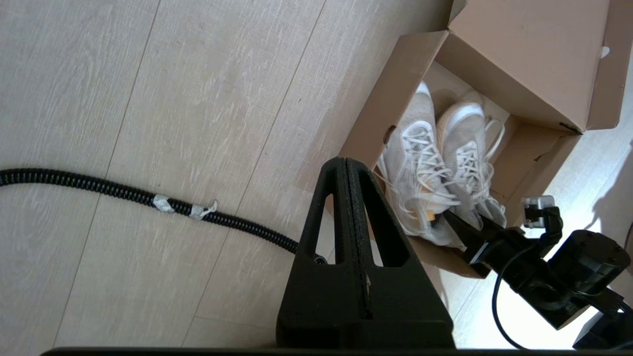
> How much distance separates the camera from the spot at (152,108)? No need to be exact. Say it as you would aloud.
Forty-eight centimetres
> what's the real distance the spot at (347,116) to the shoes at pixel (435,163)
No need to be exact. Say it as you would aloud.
Seventeen centimetres
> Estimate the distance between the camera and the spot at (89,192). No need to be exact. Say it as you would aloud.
Fifty centimetres
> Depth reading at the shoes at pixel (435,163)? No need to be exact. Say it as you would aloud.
Fifty-two centimetres
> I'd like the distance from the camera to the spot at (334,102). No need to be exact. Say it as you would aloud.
Fifty-three centimetres
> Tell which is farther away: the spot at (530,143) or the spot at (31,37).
The spot at (530,143)
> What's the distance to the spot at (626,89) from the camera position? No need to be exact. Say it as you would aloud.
Sixty-one centimetres
